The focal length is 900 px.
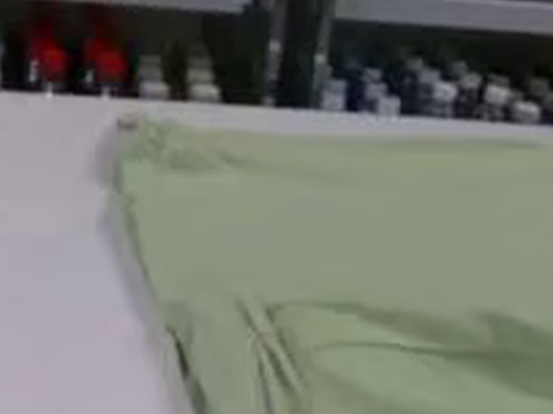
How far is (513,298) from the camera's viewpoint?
1.207ft

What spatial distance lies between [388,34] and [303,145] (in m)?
1.074

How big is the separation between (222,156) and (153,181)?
0.052 m

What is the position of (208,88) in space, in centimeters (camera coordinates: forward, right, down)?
(127.5, -9.6, -15.9)

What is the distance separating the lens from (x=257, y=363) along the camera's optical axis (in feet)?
0.949

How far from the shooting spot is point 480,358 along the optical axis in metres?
0.322

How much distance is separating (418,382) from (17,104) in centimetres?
28.4

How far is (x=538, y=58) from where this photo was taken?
5.277 ft

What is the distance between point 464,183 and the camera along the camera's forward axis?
0.474 metres

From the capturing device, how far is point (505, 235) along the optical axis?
1.402 feet

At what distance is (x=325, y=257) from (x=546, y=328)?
0.094 m

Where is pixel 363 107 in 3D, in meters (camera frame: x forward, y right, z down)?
(1.368, 0.126, -0.141)

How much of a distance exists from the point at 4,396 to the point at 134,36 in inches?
47.32

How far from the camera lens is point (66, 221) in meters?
0.377

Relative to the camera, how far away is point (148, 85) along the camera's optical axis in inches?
49.68

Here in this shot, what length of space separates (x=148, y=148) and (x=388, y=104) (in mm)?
926

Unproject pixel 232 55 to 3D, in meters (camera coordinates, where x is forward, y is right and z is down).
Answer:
(1.314, -0.064, -0.209)

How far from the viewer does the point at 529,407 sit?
298 millimetres
